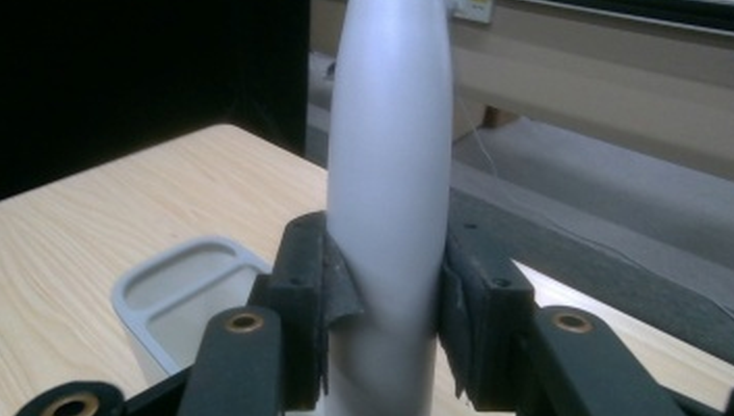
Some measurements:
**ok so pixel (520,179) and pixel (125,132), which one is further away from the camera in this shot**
pixel (520,179)

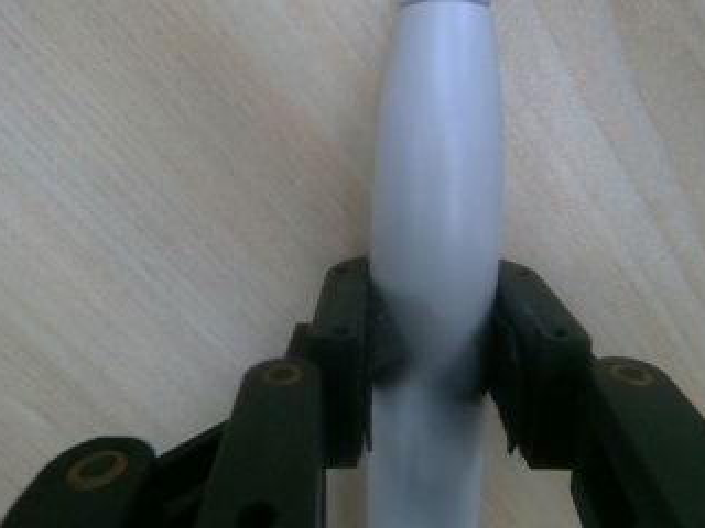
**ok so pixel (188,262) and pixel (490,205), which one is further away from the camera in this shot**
pixel (188,262)

